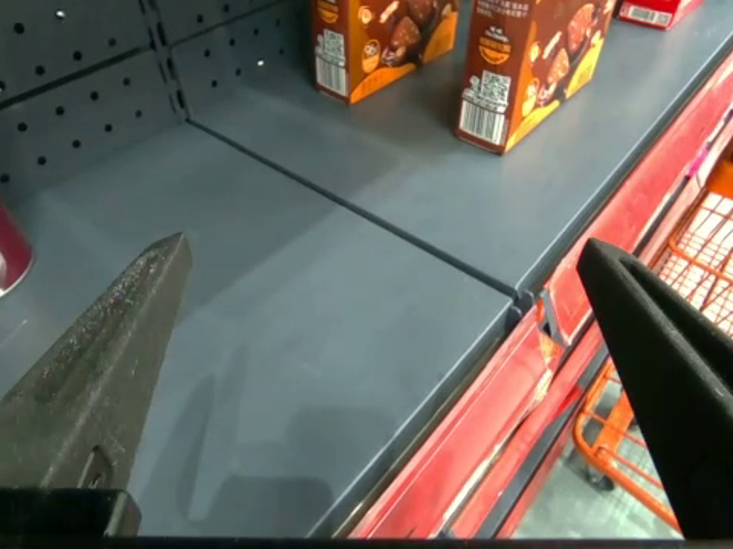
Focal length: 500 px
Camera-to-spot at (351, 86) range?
Approx. 15.8 inches

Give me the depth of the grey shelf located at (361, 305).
Approx. 10.7 inches

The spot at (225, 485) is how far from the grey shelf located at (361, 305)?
Approx. 4.4 inches

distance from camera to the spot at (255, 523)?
Approx. 7.8 inches

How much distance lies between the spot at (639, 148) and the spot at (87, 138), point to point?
Approx. 15.9 inches

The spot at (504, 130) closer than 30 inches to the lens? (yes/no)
Yes

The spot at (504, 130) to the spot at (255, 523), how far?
Approx. 11.2 inches

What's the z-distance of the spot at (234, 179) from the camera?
Approx. 13.5 inches

